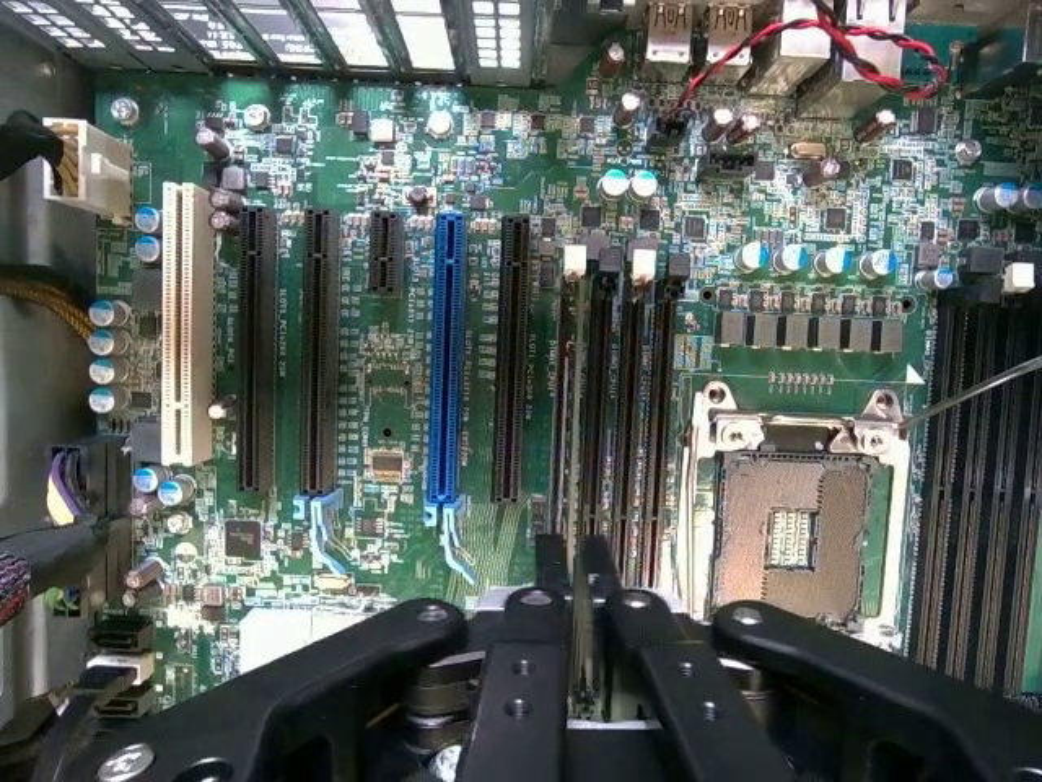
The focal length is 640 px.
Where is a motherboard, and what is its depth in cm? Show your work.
Location: (490, 318)
Endpoints: (110, 390), (933, 330)
Span in the image = √((933 − 110)² + (390 − 330)²) = 825 px
Real span ≈ 27.0 cm
Depth = focal length × real span / span in the image = 640 × 27.0 / 825 = 20.9 cm
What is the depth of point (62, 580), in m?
0.151
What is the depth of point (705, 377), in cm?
21.0
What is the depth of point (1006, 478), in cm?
21.2
